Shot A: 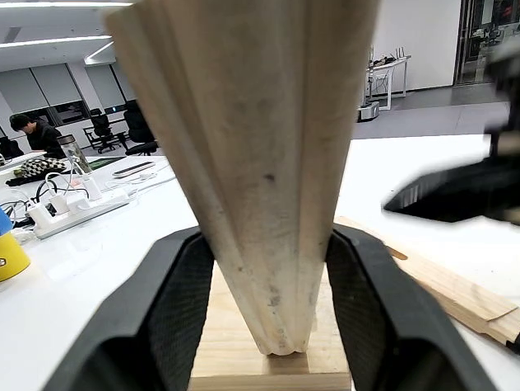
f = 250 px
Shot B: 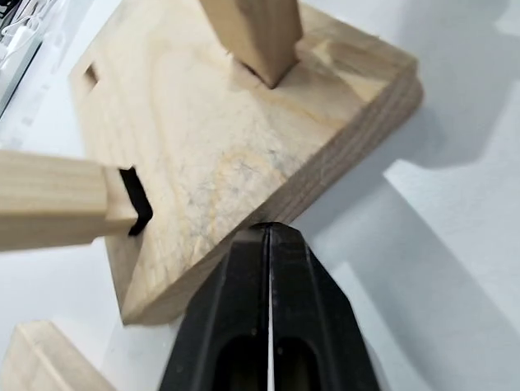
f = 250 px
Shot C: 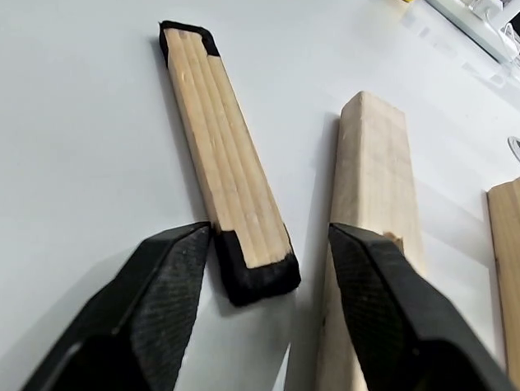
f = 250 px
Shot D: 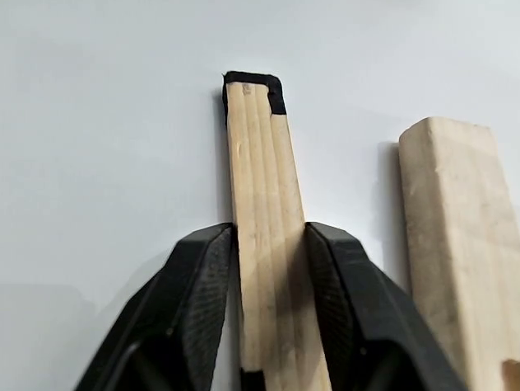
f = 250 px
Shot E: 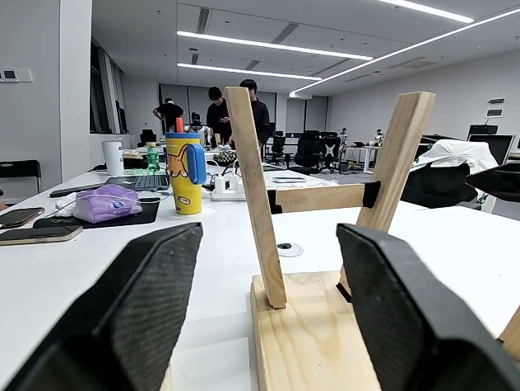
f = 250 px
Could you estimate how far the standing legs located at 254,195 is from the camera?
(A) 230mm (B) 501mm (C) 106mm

(A) 230mm

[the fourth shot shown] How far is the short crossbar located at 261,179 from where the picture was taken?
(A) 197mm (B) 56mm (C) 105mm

(C) 105mm

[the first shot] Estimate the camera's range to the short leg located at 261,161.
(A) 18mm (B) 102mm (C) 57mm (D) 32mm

(C) 57mm

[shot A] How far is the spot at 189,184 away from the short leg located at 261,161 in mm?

20mm.

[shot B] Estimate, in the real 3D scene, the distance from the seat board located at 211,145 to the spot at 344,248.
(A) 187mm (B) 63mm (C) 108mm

(B) 63mm

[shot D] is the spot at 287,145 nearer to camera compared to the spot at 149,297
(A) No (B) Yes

(A) No

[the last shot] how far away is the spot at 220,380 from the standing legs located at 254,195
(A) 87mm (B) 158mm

(B) 158mm

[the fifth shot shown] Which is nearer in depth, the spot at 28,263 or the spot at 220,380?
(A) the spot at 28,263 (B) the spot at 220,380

(B) the spot at 220,380

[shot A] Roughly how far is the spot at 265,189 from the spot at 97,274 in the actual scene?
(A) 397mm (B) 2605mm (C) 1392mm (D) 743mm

(A) 397mm

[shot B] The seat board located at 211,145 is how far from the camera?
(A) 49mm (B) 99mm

(B) 99mm

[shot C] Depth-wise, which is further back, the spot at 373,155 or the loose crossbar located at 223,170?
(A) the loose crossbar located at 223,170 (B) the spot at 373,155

(B) the spot at 373,155

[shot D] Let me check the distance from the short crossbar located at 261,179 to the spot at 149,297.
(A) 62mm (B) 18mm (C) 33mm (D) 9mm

(A) 62mm

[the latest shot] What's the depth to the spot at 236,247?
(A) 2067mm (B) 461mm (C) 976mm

(B) 461mm

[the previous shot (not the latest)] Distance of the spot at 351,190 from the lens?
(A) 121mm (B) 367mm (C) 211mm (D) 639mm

(A) 121mm

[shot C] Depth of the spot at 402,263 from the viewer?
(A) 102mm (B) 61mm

(B) 61mm

